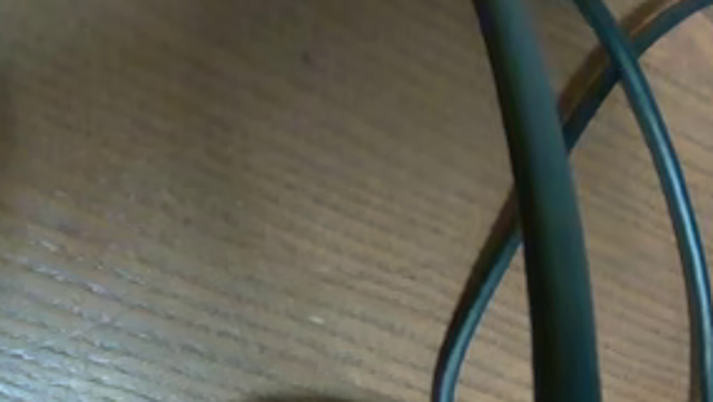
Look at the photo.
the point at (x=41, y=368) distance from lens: 6.0 inches
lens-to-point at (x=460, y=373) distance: 7.3 inches
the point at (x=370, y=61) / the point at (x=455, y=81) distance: 0.8 inches
